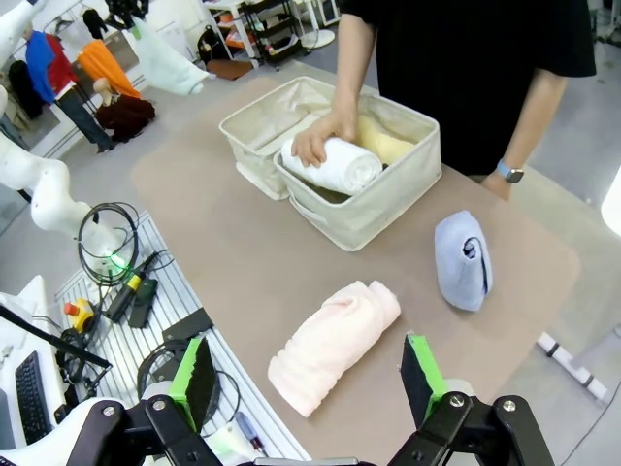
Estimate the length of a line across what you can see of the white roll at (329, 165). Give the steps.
Actual size ~ 9.7 cm
Opposite edges: (320, 187), (340, 139)
Apparent size = sqrt((340 - 320)**2 + (187 - 139)**2) = 52 px
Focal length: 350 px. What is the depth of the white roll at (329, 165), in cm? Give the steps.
Distance = focal length * actual size / apparent size = 350 * 9.7 / 52 = 65.3 cm
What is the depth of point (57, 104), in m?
2.624
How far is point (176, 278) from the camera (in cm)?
95.1
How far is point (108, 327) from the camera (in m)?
0.913
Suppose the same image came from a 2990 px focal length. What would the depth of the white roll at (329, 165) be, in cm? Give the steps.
Distance = focal length * actual size / apparent size = 2990 * 9.7 / 52 = 557.7 cm
